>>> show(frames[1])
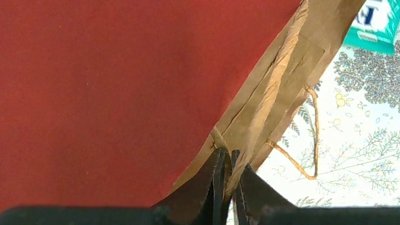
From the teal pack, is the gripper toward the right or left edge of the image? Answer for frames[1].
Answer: left
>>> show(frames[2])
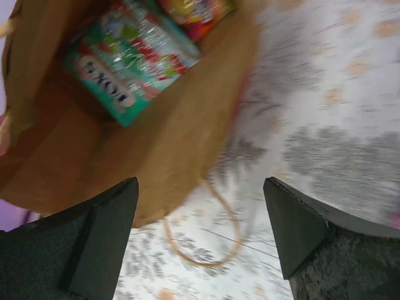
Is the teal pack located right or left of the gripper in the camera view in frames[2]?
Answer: left
